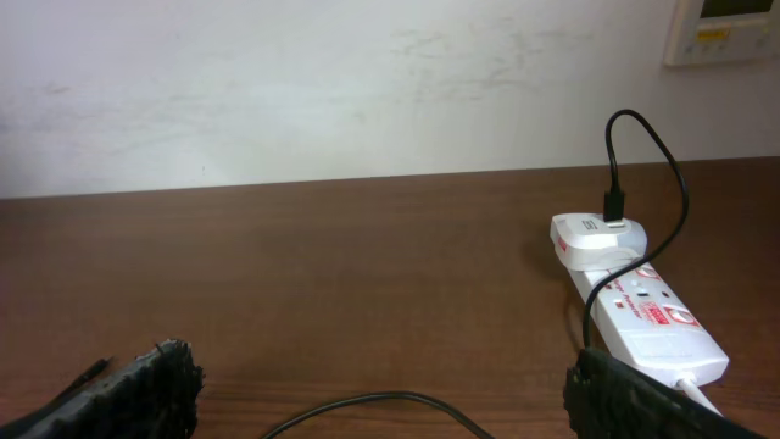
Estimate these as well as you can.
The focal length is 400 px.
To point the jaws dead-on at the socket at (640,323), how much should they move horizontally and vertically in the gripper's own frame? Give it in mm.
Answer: Move 187 mm to the right and 121 mm down.
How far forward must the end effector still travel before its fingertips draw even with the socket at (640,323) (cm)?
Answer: 16.2 cm forward.
